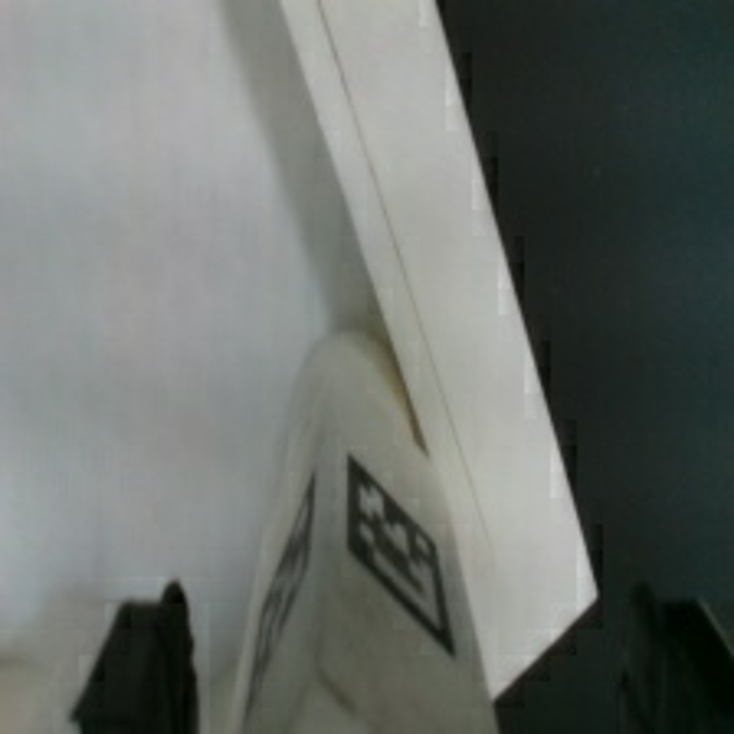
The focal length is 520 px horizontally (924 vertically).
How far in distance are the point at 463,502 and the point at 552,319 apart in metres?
0.045

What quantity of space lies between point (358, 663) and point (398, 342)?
0.186 feet

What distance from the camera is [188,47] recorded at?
0.128 meters

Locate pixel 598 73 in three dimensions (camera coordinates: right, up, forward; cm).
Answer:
(5.9, 4.2, 13.6)

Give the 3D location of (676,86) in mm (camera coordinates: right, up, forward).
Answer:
(81, 41, 138)

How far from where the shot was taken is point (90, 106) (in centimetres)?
12.9

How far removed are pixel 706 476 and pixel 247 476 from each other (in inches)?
5.42

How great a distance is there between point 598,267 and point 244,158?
0.321ft

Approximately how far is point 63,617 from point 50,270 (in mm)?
59

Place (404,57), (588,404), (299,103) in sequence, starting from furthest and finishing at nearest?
1. (588,404)
2. (299,103)
3. (404,57)

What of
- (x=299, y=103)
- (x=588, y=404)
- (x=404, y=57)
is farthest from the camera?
(x=588, y=404)

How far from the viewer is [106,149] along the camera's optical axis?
0.430 feet

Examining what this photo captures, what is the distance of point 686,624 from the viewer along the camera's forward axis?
0.076 m

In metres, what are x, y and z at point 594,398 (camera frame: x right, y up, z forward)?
(0.065, -0.006, 0.152)

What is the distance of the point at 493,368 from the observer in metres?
0.118

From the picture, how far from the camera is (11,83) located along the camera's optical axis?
0.417 ft

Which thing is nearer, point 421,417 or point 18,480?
point 421,417

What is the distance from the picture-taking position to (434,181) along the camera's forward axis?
110 millimetres

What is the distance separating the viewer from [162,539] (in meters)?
0.150

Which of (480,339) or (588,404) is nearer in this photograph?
(480,339)

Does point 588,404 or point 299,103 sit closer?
point 299,103

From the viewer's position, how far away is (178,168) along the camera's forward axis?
0.133 metres

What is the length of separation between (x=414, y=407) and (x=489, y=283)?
23mm
